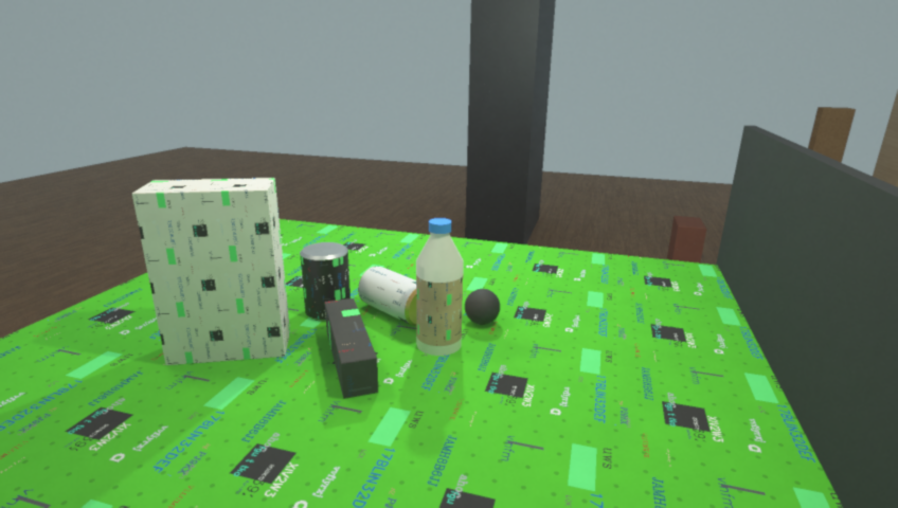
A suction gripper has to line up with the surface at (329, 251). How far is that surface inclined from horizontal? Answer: approx. 2 degrees
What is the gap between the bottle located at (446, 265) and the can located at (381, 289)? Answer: approx. 1 inch
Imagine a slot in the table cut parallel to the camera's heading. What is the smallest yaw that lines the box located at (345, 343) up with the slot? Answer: approx. 19 degrees
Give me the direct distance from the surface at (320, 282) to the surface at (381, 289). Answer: approx. 4 inches
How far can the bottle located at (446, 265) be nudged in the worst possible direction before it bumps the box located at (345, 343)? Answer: approx. 3 inches
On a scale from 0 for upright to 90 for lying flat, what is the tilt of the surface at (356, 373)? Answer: approx. 0 degrees
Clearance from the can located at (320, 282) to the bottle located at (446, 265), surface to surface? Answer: approx. 5 inches
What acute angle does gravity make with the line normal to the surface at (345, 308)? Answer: approx. 0 degrees
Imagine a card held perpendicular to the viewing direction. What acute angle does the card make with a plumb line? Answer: approx. 20 degrees
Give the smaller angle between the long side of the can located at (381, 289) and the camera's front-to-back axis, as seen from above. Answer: approx. 47 degrees
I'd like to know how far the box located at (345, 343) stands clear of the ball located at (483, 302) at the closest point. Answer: approx. 7 inches
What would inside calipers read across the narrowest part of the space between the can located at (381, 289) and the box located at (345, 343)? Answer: approx. 2 inches
